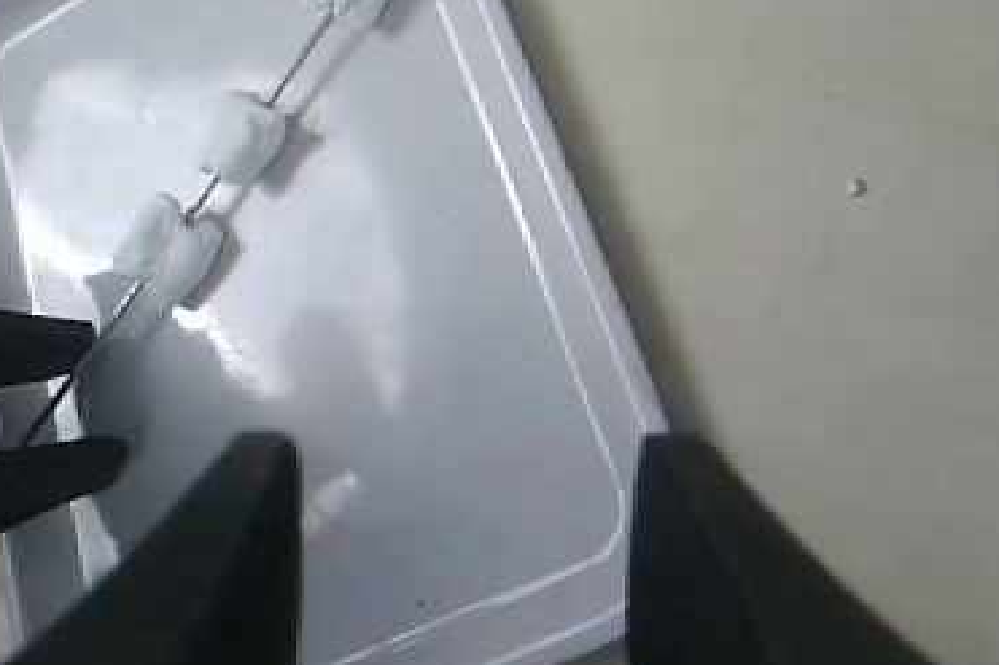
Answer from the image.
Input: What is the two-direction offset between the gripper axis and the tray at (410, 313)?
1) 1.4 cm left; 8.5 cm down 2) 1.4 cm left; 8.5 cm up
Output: 1) 1.4 cm left; 8.5 cm down
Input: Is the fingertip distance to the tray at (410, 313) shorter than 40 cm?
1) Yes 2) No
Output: 1) Yes
